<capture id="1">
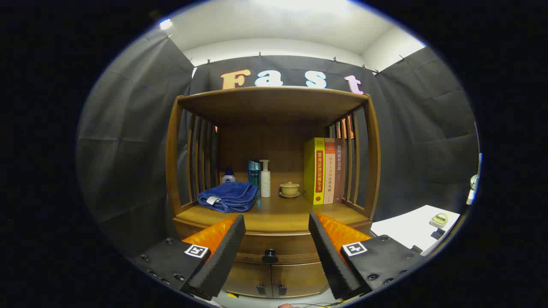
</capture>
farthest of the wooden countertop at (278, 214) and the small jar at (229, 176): small jar
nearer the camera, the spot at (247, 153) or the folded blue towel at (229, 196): folded blue towel at (229, 196)
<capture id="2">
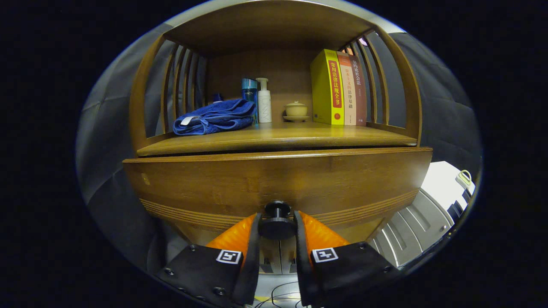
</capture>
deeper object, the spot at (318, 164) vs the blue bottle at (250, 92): blue bottle at (250, 92)
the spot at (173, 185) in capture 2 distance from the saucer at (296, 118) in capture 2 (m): 0.398
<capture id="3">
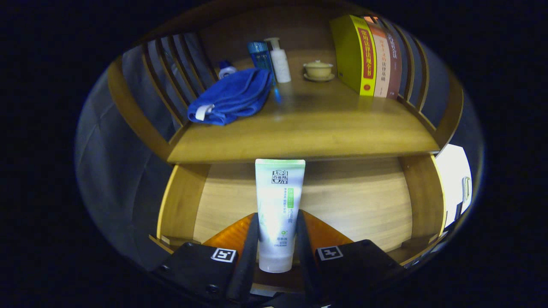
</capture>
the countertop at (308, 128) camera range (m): 0.203
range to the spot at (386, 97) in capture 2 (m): 0.230
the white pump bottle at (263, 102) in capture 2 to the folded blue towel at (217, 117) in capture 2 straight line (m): 0.246
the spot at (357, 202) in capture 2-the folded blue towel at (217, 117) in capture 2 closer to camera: spot at (357, 202) in capture 2
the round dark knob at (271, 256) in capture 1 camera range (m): 0.278
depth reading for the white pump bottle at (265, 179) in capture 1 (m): 0.623
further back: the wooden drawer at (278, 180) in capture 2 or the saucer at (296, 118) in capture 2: saucer
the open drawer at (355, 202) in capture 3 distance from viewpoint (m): 0.218
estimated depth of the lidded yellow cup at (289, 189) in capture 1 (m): 0.582
